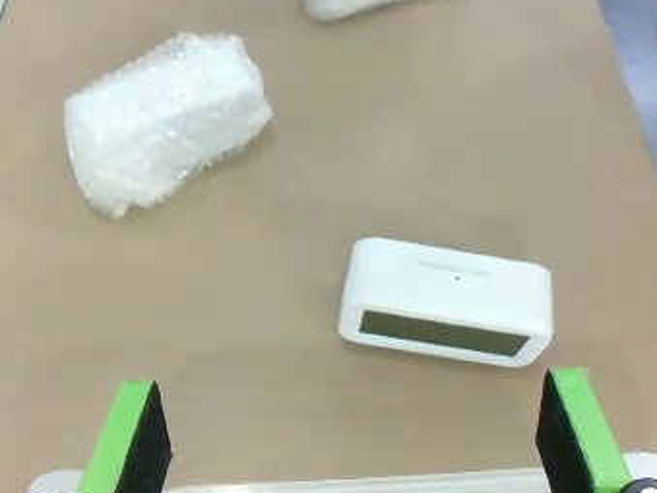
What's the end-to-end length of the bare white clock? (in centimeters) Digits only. 13.4
